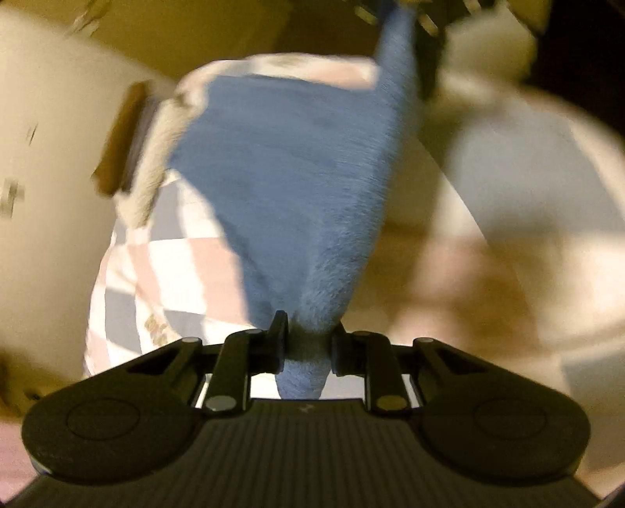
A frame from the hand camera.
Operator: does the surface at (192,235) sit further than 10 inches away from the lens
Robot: yes
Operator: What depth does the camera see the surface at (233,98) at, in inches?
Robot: 14.1 inches
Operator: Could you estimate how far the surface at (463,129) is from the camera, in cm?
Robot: 19.5 centimetres
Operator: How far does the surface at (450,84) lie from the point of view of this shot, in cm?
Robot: 20.9 centimetres
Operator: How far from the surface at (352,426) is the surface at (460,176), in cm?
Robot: 19.8 centimetres
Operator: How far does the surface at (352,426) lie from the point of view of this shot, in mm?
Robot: 54 millimetres
